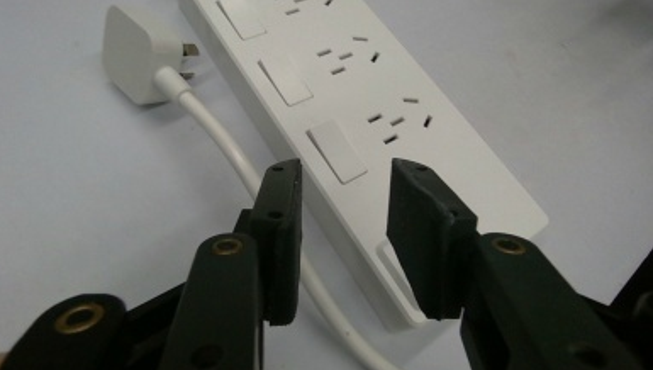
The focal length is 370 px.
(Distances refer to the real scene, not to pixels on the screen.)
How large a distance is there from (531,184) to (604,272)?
2.23 inches

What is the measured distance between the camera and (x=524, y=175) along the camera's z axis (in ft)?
0.681

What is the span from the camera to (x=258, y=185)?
0.142 m

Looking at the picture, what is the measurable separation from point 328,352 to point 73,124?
15.4cm

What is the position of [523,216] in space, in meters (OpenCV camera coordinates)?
(0.088, 0.014, 0.165)

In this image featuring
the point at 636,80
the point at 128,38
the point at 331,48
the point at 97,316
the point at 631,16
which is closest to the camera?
the point at 97,316

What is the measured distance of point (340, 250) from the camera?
0.162 meters

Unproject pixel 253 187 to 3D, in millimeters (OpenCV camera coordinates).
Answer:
(-28, 1, 142)

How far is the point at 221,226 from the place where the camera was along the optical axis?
0.163 meters

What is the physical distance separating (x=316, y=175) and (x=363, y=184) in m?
0.020

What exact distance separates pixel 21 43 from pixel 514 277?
0.778 ft

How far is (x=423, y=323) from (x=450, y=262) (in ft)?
0.223

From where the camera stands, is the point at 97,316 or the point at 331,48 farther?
the point at 331,48

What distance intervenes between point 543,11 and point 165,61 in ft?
0.901

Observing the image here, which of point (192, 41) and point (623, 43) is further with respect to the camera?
point (623, 43)

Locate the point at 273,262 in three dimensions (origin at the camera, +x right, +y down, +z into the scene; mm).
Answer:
(-11, 16, 77)

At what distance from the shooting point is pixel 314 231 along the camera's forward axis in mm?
169

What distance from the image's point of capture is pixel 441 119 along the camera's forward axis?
18.0cm

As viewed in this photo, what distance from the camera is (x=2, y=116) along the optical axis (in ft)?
0.540

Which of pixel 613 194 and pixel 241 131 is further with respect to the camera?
pixel 613 194

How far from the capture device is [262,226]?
0.076m

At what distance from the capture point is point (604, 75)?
26.1 cm

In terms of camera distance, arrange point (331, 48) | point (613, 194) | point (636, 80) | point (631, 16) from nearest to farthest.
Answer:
point (331, 48), point (613, 194), point (636, 80), point (631, 16)
